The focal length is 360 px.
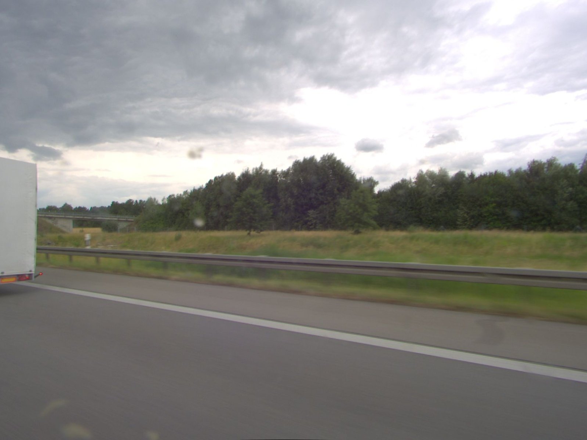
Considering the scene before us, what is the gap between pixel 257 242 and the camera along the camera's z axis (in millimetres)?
41650

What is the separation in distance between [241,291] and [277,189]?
68.7 metres

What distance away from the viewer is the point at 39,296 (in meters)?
7.76

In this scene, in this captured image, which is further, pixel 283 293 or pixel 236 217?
pixel 236 217

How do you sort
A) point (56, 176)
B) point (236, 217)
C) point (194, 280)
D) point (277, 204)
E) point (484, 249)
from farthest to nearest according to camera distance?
point (277, 204) → point (236, 217) → point (484, 249) → point (194, 280) → point (56, 176)

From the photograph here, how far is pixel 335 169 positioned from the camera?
234 feet

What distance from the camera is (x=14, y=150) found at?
23.5 feet

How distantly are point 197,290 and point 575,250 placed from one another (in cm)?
3672

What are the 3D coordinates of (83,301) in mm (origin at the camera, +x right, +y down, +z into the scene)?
(-4397, 1638, 7406)

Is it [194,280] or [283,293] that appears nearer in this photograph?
[283,293]

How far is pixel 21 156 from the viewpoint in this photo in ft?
23.9

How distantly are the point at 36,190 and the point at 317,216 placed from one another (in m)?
63.5

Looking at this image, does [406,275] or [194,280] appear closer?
[406,275]

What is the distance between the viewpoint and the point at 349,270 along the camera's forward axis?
320 inches

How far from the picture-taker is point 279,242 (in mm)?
41542

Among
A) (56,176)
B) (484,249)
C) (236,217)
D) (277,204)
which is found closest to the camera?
(56,176)

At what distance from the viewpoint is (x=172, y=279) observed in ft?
34.7

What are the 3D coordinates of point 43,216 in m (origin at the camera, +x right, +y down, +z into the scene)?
(-5.38, -0.08, 7.60)

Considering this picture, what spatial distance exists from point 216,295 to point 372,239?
3428cm

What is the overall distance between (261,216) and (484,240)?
87.9 feet

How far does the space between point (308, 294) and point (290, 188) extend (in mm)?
66264

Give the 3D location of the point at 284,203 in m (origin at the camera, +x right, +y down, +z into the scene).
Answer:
(-1.87, -3.20, 73.29)

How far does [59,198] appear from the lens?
7.95 meters
